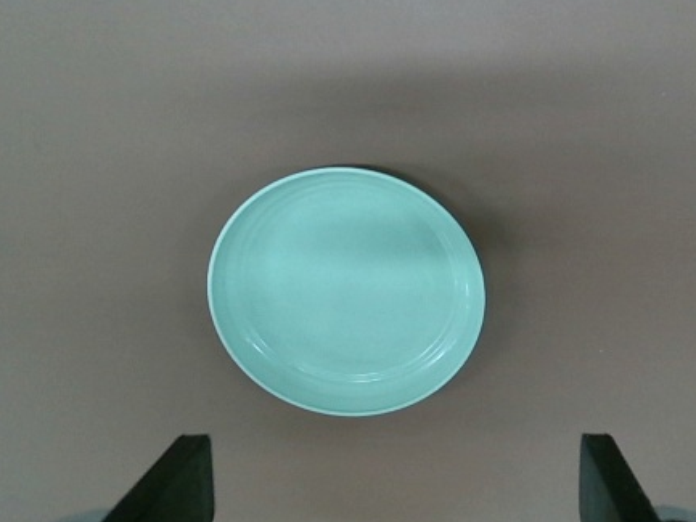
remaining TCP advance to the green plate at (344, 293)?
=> Roughly 303 millimetres.
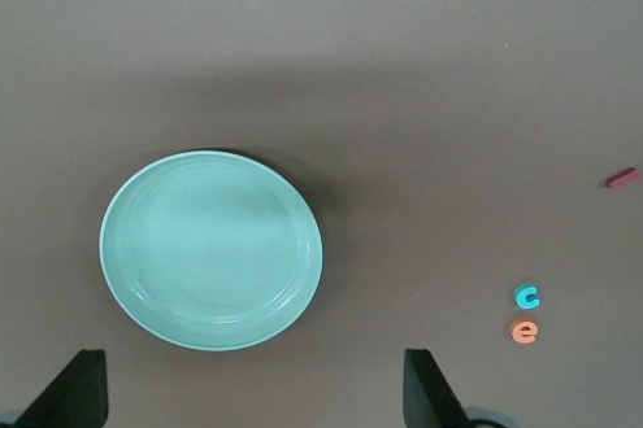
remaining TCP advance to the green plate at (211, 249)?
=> Roughly 303 millimetres.
